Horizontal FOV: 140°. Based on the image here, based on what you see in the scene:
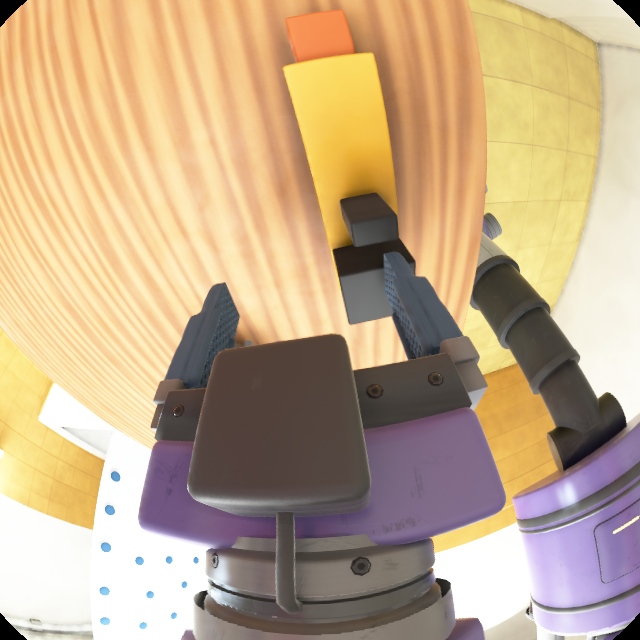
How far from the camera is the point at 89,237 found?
0.180 metres

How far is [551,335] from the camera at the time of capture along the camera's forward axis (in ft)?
1.130

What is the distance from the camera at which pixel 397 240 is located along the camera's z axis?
172 millimetres

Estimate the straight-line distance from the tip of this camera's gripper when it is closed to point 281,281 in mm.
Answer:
94

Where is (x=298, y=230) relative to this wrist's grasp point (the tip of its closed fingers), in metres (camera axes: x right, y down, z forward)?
(-0.010, -0.054, 0.053)

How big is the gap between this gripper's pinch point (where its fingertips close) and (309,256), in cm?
8.1

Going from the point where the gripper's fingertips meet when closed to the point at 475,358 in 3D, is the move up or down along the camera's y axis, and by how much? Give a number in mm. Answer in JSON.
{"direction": "down", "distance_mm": 34}

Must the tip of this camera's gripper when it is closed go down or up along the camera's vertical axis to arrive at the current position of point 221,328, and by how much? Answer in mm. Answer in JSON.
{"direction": "down", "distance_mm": 25}

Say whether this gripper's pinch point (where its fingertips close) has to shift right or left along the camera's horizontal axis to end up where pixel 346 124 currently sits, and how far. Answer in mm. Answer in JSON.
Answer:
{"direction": "right", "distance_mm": 23}

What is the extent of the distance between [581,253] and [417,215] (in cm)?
193.3

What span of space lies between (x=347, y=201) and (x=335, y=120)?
2.03 inches

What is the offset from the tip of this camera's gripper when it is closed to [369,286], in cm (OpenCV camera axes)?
(3.9, 0.0, 0.6)

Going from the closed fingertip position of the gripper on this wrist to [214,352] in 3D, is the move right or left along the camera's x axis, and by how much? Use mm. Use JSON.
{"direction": "left", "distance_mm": 44}

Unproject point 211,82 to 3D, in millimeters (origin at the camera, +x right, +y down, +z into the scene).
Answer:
(-75, -165, 117)

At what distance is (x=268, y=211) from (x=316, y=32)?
14.1 cm

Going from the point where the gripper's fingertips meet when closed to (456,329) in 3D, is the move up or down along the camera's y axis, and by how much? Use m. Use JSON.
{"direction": "down", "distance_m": 0.024}

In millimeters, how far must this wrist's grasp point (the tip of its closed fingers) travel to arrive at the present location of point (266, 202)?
87

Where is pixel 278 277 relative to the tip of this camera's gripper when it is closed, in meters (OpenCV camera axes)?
(-0.031, -0.019, 0.085)

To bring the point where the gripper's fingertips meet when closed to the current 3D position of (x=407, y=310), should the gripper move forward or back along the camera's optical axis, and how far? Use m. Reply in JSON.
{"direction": "back", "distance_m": 0.049}

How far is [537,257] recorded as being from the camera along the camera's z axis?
3.862ft
